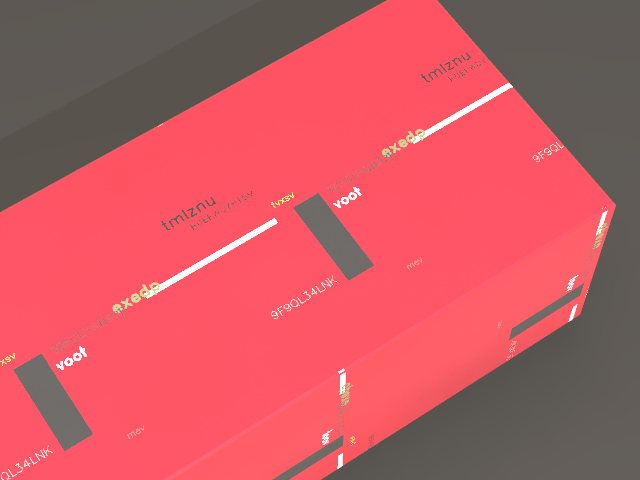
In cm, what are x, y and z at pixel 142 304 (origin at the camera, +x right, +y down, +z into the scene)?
(-4.5, 1.6, 40.8)

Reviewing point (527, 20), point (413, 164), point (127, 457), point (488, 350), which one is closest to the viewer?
point (127, 457)

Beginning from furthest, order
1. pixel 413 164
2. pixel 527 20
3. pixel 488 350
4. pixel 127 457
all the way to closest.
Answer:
pixel 527 20 > pixel 488 350 > pixel 413 164 > pixel 127 457

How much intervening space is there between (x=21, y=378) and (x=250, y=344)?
0.189ft

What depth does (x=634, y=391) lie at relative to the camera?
0.470 metres

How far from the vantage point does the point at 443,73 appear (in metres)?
0.441

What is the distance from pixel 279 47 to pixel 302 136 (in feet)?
0.340

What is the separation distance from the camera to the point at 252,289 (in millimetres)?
410

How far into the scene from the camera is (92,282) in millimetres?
411

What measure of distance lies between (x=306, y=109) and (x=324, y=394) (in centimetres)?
8.2

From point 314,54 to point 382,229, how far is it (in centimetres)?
5.8

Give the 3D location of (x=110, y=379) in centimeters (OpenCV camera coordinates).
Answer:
(-5.2, 3.5, 39.8)

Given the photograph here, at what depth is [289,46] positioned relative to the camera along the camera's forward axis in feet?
1.734

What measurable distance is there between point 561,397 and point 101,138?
167mm

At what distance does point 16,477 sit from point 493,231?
136mm

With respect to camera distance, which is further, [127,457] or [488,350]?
[488,350]

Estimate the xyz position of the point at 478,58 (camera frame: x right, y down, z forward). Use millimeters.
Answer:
(44, -50, 444)

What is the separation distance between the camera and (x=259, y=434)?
398 millimetres

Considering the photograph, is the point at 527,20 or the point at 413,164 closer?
the point at 413,164

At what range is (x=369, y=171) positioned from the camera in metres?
0.426

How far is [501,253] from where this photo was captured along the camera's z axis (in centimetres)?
41.5

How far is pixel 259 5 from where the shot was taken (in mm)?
537
